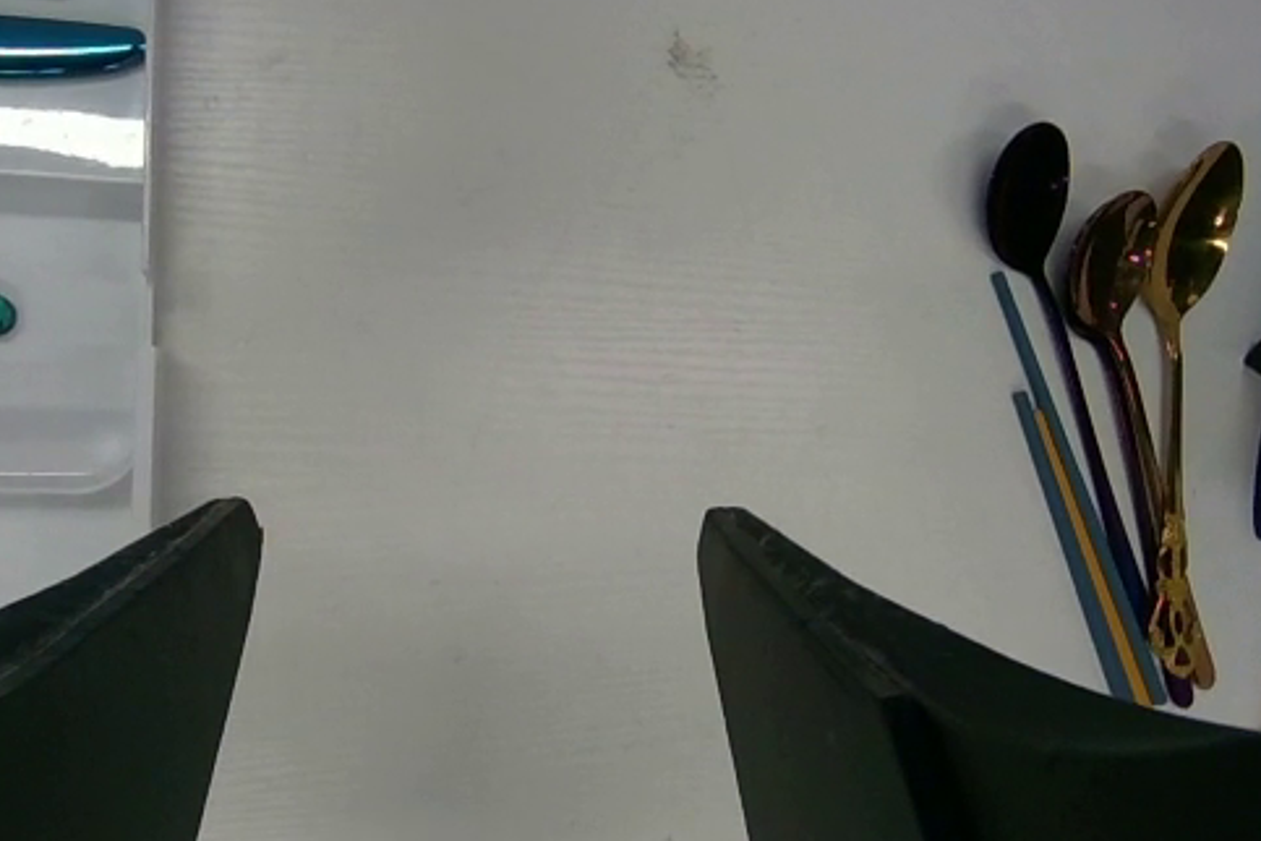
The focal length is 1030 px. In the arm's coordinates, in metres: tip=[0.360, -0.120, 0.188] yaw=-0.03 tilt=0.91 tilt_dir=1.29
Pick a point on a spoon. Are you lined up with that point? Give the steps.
Spoon: pixel (1197, 220)
Where the gripper would land if lowered straight down: (330, 458)
Error right in the picture: about 0.310 m
Error up in the picture: about 0.084 m
Picture right, in the arm's axes = (cos(yaw), sin(yaw)) = (cos(-0.03), sin(-0.03)) = (1.000, -0.030)
Picture up, in the arm's axes = (-sin(yaw), cos(yaw)) = (0.030, 1.000)
Move = error right * picture right + error up * picture up = 0.310 * (1.000, -0.030) + 0.084 * (0.030, 1.000) = (0.313, 0.075) m
Goal = tip + move = (0.360, -0.120) + (0.313, 0.075) = (0.673, -0.045) m
Length of the move = sqrt(0.313^2 + 0.075^2) = 0.322 m
Lined up (within 0.02 m)? 0.322 >= 0.02, so no
